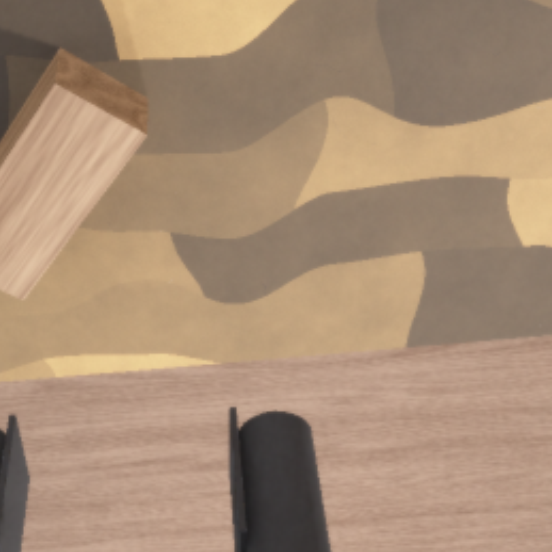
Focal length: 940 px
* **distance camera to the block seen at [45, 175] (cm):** 43
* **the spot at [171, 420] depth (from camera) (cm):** 152
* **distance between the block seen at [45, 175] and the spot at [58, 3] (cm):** 8
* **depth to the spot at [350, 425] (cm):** 156
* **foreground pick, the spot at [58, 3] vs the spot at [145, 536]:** spot at [58, 3]
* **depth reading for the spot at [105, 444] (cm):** 154
